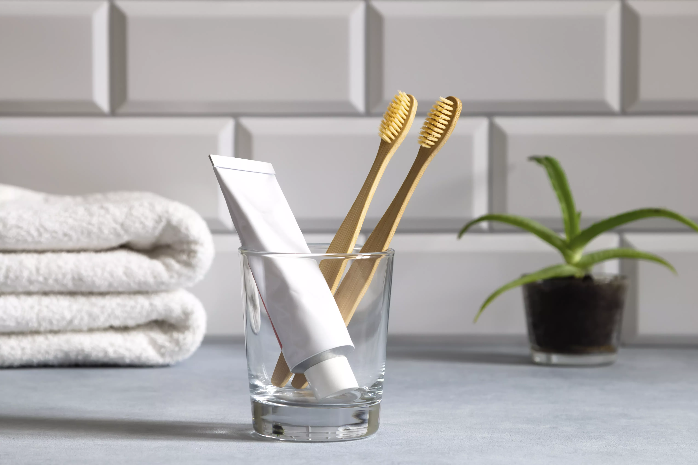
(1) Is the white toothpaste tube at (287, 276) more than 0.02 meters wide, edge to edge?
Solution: Yes
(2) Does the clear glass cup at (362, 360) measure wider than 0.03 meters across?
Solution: Yes
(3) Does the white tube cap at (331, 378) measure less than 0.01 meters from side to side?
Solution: No
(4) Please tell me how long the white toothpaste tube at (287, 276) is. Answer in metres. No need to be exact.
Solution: About 0.14 meters
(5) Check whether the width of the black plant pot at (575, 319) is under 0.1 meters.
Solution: Yes
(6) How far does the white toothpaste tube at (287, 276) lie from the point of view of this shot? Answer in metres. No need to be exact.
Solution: About 0.49 meters
